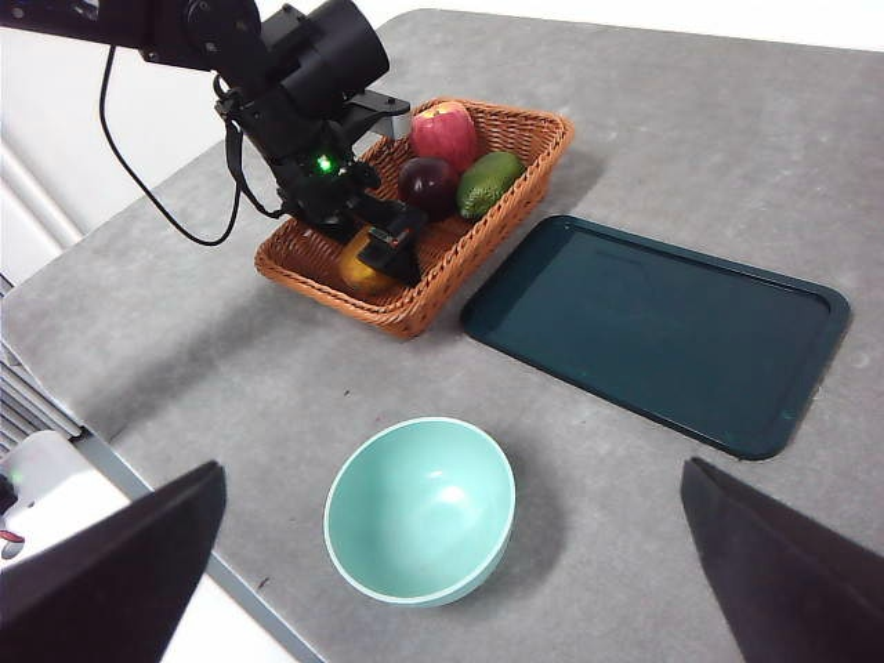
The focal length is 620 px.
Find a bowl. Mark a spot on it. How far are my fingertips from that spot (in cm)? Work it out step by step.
Where the fingertips would meet: pixel (458, 479), depth ≈ 12.3 cm
Bowl: pixel (417, 511), depth ≈ 42.3 cm
Forward = object depth - fingertip depth = 42.3 - 12.3 = 30.0 cm
Right of the fingertips ≈ -2.5 cm
Down from the fingertips ≈ 9.4 cm
Straight-line distance = sqrt(forward^2 + right^2 + down^2) = sqrt(30.0^2 + (-2.5)^2 + 9.4^2) = 31.5 cm
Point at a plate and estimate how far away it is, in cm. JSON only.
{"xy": [656, 333], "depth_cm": 48.3}
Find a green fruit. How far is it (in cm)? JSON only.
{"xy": [485, 180], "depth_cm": 56.8}
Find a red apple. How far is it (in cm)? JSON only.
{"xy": [442, 133], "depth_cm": 61.3}
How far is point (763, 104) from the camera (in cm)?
64.5
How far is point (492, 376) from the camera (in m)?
0.497
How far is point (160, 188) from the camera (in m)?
0.813
